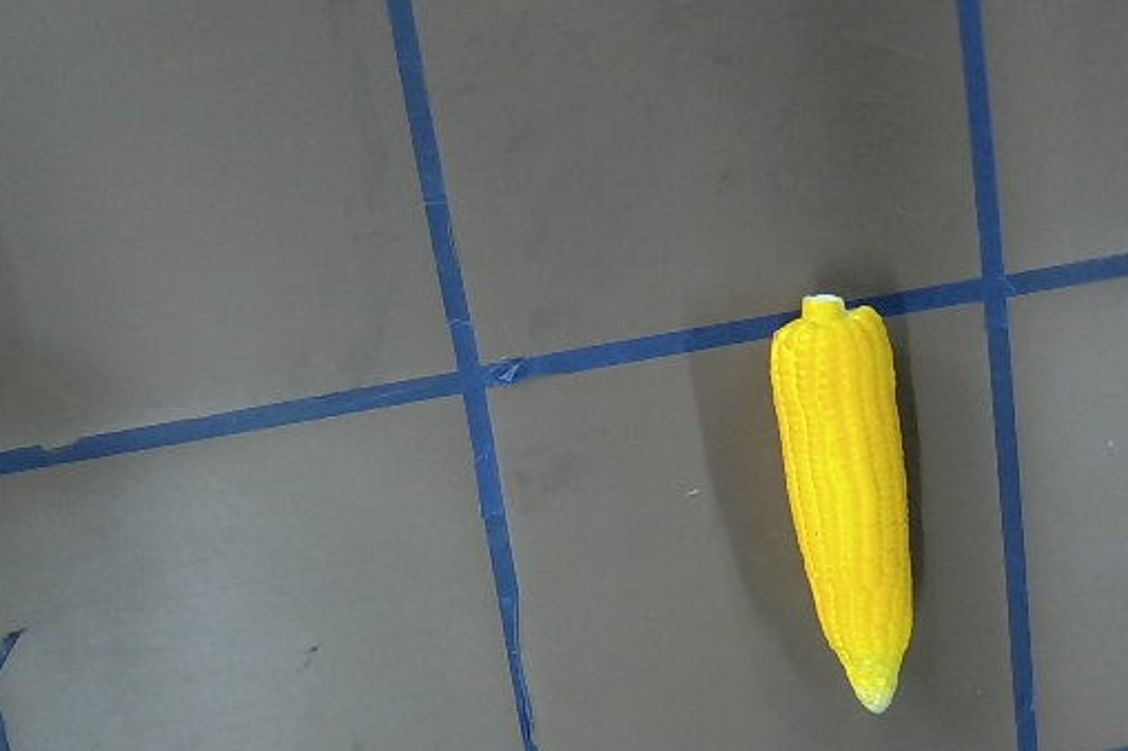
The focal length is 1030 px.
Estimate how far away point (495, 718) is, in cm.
49.4
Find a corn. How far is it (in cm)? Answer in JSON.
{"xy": [832, 359], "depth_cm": 42.1}
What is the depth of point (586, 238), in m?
0.45
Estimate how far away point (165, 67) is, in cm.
42.6
